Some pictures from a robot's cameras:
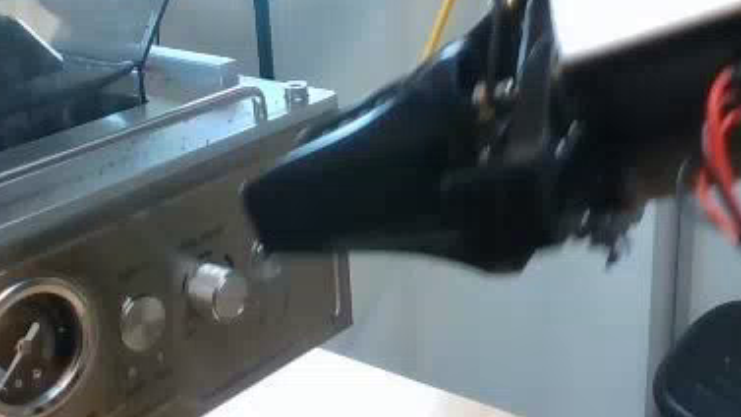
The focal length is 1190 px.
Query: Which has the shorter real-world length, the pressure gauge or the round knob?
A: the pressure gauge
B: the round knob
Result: B
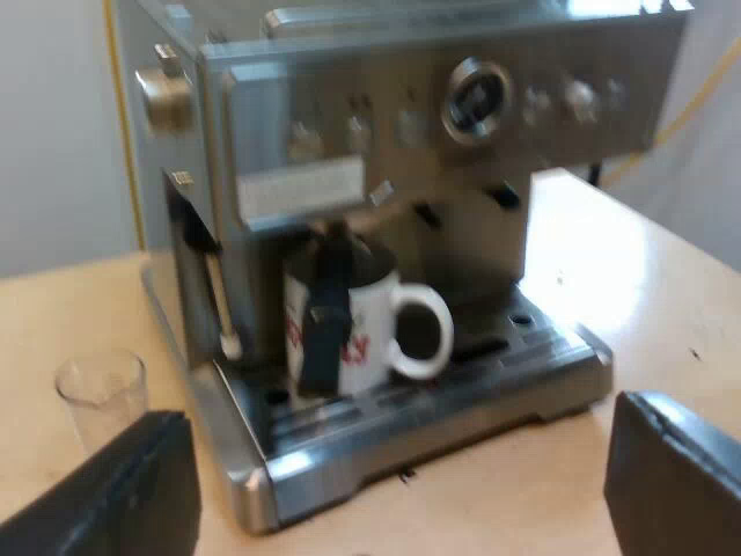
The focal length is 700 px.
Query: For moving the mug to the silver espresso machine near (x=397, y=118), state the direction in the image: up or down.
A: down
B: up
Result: B
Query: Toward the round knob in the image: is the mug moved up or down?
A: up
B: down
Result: A
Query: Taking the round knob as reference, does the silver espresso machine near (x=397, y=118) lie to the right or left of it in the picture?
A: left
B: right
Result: A
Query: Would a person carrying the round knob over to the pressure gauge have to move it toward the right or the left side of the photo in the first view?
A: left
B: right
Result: A
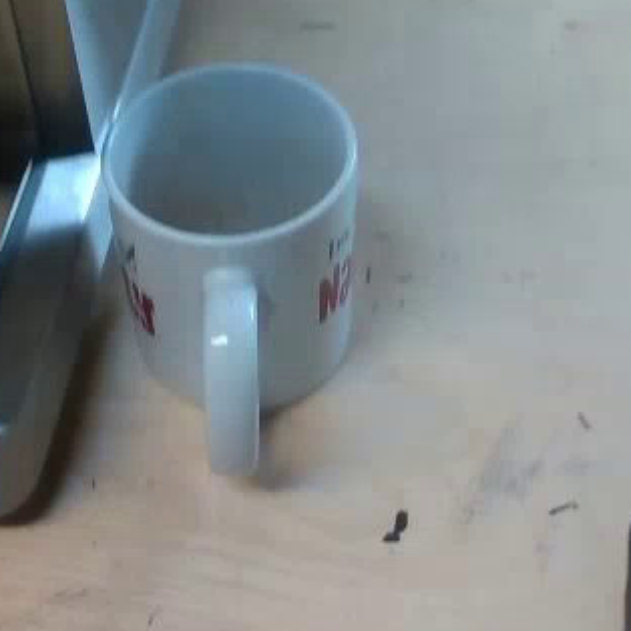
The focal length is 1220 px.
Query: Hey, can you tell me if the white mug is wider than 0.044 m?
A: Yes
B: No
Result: A
